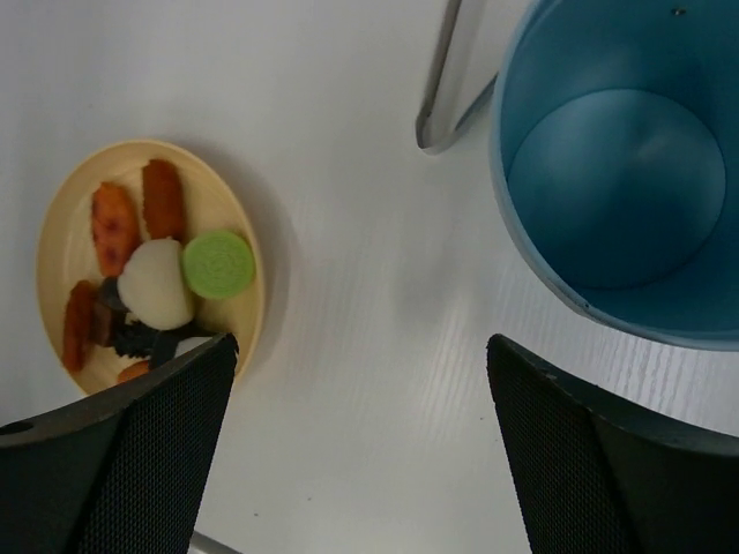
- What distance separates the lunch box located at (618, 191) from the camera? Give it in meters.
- 0.237 m.
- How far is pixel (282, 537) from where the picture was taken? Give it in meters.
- 0.318 m.
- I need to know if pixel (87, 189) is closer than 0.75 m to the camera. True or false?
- True.
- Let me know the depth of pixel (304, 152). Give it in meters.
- 0.293 m.
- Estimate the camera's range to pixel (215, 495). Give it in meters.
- 0.334 m.
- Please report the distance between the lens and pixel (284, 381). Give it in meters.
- 0.308 m.
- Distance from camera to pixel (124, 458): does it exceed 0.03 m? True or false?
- True.
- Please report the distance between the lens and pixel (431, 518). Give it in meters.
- 0.283 m.
